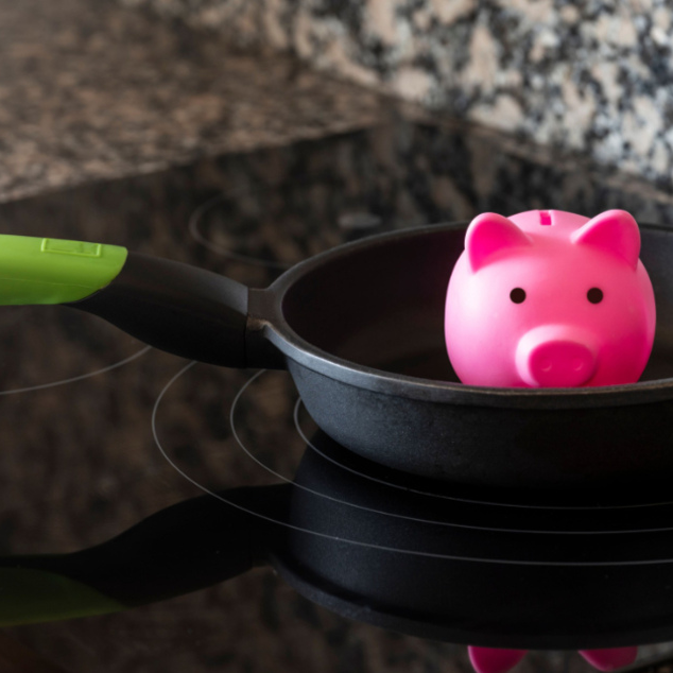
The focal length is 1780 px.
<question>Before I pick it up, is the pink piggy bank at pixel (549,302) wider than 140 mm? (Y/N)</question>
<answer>N</answer>
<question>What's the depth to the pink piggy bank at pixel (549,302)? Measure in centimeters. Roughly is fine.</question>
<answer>Around 71 cm</answer>
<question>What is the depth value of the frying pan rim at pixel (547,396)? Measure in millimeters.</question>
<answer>Around 658 mm</answer>
